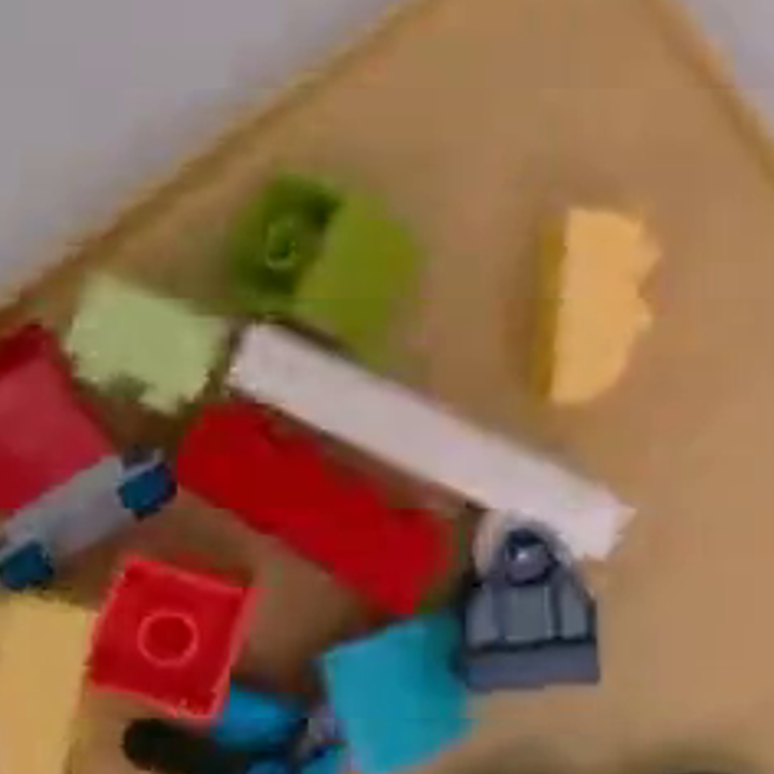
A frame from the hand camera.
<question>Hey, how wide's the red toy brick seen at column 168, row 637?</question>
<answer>32 mm</answer>
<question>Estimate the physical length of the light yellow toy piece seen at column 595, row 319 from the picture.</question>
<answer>47 mm</answer>
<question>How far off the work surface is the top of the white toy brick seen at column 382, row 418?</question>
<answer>44 mm</answer>
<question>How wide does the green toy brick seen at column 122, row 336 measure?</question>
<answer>34 mm</answer>
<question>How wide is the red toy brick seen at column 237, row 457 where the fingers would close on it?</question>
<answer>22 mm</answer>
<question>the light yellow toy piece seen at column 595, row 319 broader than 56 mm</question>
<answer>no</answer>
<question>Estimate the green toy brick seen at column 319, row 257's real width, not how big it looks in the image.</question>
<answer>44 mm</answer>
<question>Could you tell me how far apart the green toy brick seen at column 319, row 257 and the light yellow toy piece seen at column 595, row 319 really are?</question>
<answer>68 mm</answer>
